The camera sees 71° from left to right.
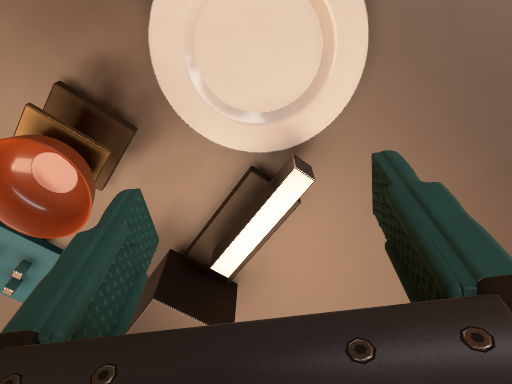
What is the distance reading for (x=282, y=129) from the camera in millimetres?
422

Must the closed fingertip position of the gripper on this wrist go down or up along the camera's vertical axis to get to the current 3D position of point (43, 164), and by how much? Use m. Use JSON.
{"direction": "up", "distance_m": 0.032}

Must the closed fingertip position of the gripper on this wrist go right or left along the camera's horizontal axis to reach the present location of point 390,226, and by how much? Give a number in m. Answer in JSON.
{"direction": "right", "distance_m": 0.047}

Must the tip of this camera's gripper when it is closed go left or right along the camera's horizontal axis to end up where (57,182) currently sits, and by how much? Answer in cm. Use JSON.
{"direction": "left", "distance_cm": 21.3}

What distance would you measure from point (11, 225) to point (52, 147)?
10.7 centimetres

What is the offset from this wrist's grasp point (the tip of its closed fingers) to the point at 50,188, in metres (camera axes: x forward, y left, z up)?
(0.235, 0.222, 0.007)

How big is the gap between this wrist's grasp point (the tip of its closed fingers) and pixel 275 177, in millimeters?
281

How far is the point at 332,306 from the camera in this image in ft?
1.913

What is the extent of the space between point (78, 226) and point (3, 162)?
3.84 inches

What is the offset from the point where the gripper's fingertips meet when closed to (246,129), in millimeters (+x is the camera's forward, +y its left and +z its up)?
(270, 12, 77)

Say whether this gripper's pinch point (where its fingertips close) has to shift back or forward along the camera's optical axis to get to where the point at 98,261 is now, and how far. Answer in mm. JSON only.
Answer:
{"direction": "back", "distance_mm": 43}

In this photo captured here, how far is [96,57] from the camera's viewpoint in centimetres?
40.1

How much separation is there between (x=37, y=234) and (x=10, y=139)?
0.342ft

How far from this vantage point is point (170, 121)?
436mm

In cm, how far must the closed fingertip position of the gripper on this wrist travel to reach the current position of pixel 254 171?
29.8

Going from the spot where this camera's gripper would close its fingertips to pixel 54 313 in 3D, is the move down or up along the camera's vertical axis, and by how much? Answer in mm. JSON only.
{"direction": "down", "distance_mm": 28}

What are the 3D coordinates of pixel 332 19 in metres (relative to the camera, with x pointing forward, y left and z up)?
(0.367, -0.078, 0.175)

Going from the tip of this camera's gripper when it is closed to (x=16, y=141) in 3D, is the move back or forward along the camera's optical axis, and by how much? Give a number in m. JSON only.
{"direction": "forward", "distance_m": 0.193}

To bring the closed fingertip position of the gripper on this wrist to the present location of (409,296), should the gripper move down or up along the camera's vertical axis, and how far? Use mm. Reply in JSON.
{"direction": "down", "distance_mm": 28}

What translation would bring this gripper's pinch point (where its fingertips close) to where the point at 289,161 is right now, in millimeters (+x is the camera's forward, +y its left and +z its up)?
(266, -38, 39)
